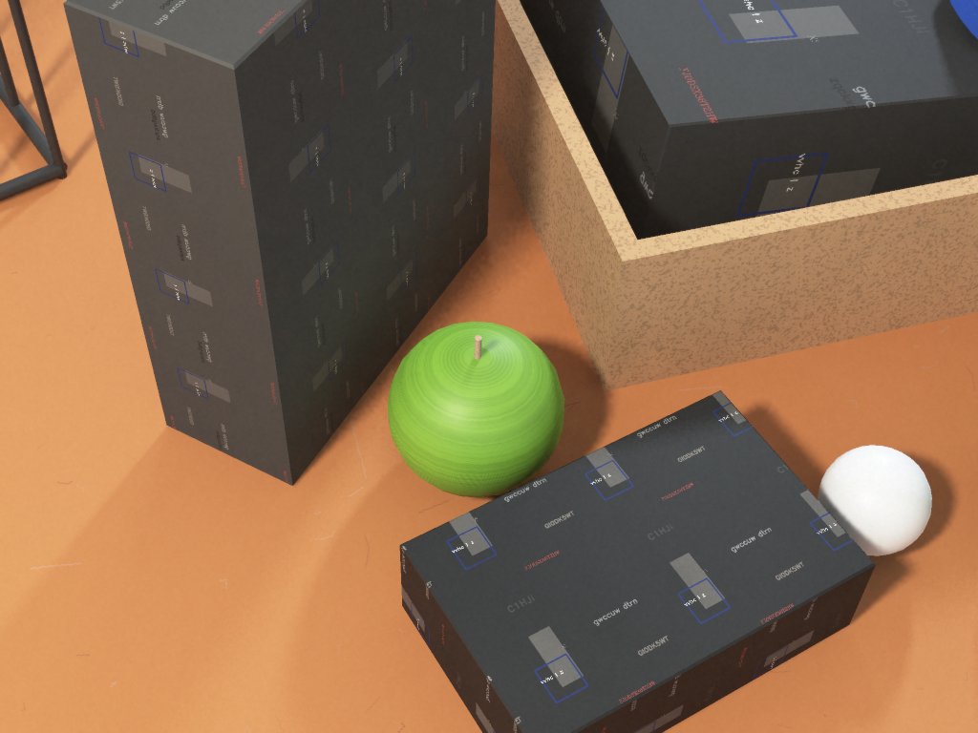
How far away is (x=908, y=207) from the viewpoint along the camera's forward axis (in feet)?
1.76

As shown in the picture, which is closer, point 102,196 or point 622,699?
point 622,699

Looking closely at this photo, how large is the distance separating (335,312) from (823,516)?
18.5cm

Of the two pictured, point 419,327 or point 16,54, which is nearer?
point 419,327

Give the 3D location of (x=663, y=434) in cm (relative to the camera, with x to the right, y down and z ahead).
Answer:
(6.2, 2.4, 50.6)

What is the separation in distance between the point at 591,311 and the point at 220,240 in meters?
0.17

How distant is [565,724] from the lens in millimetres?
434

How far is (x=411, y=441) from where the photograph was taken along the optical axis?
506 mm

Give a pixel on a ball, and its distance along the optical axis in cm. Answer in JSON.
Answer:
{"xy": [877, 498], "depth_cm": 49.7}

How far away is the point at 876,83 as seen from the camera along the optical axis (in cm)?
58.7

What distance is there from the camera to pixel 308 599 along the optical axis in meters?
0.51

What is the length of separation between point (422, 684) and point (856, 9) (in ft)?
1.14

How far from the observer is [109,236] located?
62.0 cm

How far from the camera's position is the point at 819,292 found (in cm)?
56.2

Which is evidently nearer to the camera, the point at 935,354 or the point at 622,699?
the point at 622,699

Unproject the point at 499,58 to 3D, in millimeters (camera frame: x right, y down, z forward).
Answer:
(5, -136, 628)

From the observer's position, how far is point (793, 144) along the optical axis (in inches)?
22.86

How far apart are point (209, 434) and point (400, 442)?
0.264 feet
